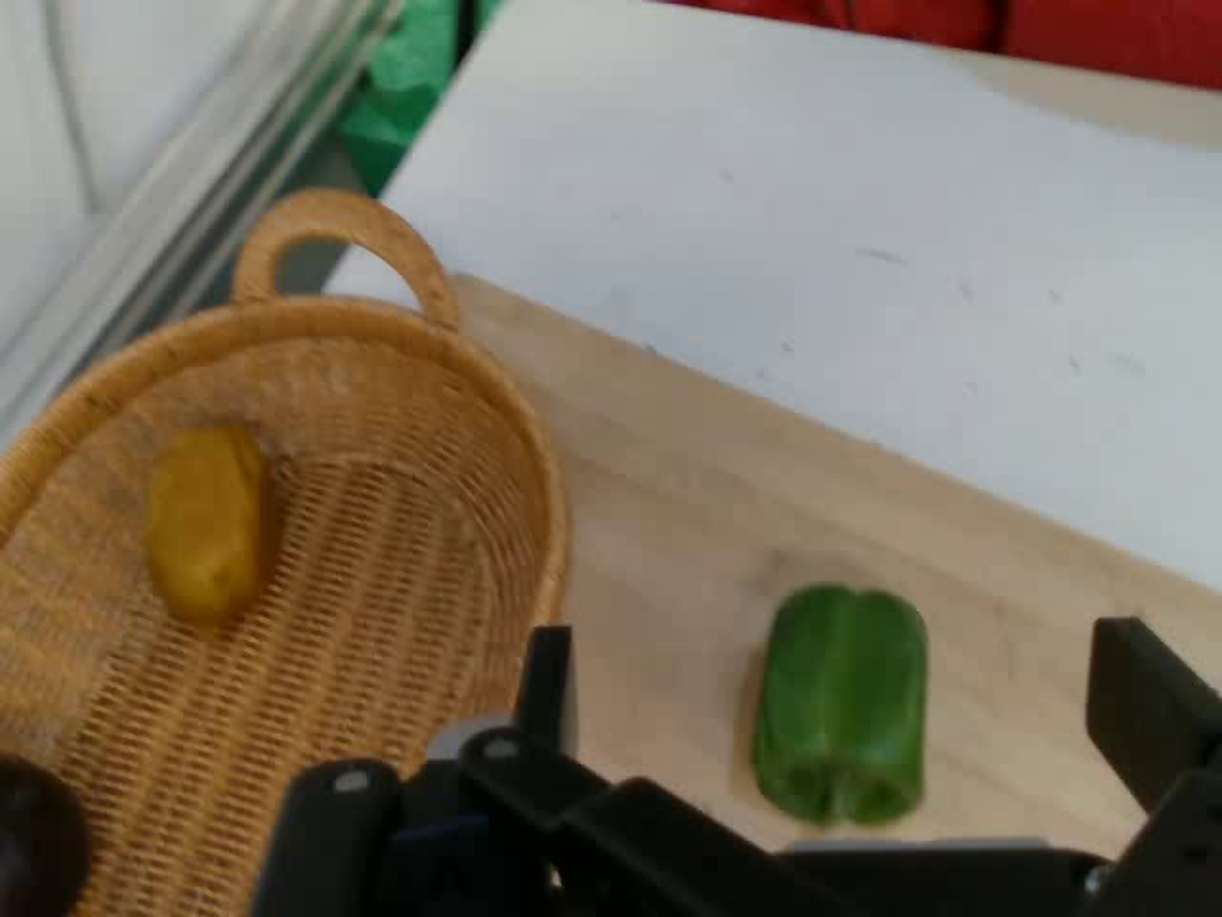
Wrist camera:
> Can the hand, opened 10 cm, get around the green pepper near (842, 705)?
yes
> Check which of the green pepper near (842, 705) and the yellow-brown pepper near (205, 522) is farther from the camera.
the yellow-brown pepper
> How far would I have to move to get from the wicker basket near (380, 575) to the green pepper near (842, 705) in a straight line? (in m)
0.225 m
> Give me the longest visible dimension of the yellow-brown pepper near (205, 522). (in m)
0.088 m
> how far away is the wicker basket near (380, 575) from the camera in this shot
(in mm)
533 mm
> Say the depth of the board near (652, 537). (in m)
0.530 m
